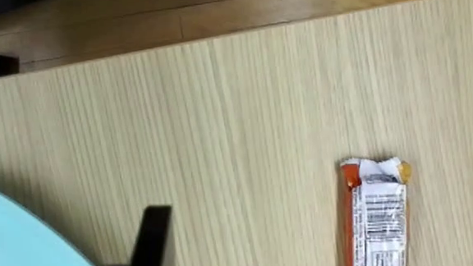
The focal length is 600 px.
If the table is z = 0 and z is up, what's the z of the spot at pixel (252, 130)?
0.0 cm.
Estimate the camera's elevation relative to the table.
41.2 cm.
